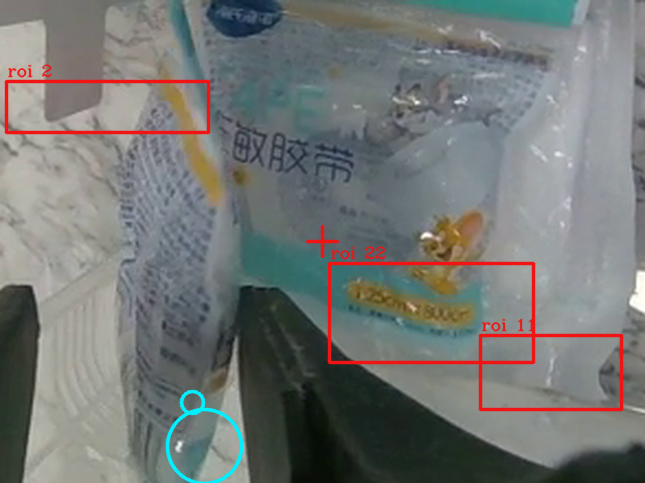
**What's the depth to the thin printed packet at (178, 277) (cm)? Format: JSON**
{"value_cm": 13.7}

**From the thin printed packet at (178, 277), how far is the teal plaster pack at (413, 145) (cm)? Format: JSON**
{"value_cm": 5.4}

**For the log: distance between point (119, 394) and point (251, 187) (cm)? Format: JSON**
{"value_cm": 11.1}

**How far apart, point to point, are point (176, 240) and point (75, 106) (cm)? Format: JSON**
{"value_cm": 3.7}

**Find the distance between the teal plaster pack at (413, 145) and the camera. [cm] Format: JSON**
{"value_cm": 16.5}

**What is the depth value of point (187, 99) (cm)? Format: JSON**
{"value_cm": 14.2}

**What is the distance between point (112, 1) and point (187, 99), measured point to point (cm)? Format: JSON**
{"value_cm": 3.1}

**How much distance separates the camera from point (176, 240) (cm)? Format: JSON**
{"value_cm": 13.7}

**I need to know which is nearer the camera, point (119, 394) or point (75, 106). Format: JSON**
{"value": "point (75, 106)"}

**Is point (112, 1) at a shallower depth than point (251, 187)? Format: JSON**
{"value": true}

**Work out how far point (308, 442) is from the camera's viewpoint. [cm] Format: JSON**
{"value_cm": 8.7}

